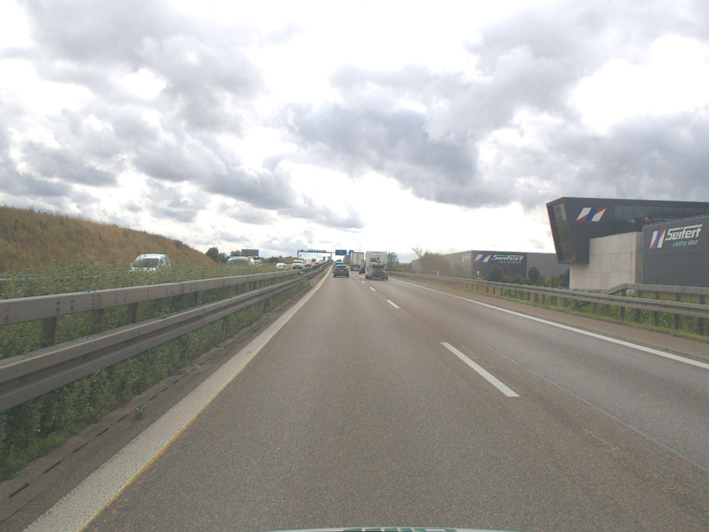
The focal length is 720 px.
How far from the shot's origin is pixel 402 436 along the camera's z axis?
21.3ft

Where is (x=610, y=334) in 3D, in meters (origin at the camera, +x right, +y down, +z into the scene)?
(6.11, 1.55, 16.97)

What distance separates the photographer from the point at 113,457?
5.70 meters

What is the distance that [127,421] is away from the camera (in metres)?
7.03

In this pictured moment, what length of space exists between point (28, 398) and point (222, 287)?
1033cm

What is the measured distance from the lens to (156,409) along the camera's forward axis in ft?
24.7

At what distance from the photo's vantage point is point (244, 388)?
8.92 metres

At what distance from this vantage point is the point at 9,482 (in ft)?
16.4

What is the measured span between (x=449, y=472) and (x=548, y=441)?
1.35m

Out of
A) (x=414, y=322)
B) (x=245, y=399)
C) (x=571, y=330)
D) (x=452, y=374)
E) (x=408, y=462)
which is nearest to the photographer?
(x=408, y=462)

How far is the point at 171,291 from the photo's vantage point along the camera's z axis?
10589mm

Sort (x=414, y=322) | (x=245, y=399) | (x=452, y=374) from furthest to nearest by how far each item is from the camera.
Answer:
(x=414, y=322)
(x=452, y=374)
(x=245, y=399)

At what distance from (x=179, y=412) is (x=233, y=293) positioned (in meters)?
8.60

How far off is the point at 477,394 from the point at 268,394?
8.15 feet

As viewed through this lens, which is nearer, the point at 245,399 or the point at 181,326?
the point at 245,399

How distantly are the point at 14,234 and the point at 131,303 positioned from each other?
2113 inches

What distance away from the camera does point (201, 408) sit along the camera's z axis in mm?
7585

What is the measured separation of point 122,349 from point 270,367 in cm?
326

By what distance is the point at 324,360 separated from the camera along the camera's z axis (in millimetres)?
11510

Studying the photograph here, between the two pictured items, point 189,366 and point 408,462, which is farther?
point 189,366

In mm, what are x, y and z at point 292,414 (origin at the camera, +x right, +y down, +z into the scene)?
(-647, 1473, 7469)

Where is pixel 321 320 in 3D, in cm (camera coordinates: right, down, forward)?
(-92, 144, 1979)

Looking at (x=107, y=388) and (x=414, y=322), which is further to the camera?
(x=414, y=322)
